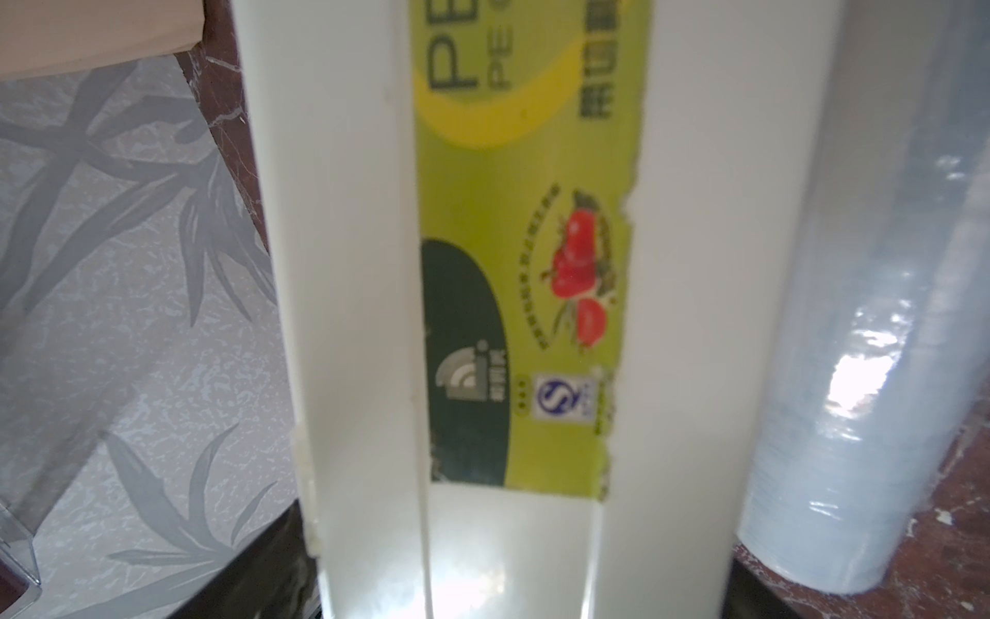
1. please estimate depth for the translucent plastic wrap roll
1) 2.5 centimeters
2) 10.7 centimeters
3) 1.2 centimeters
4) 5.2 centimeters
2
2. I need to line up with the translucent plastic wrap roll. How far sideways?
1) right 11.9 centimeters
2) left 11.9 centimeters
1
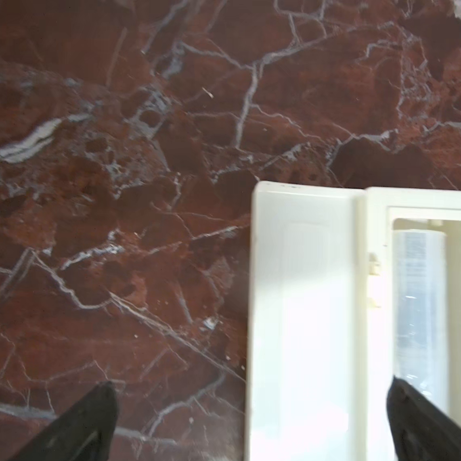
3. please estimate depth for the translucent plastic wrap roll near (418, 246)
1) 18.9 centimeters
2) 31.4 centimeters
1
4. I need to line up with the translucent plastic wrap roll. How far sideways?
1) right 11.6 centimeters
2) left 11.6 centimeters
1
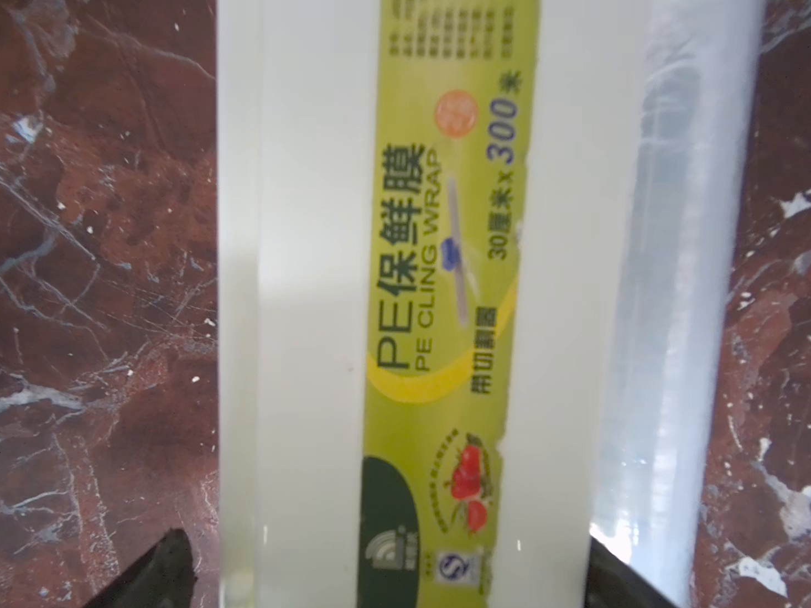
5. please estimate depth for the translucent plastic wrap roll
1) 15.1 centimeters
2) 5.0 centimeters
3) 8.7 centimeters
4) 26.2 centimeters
1
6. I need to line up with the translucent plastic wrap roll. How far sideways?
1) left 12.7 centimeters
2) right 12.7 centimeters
2
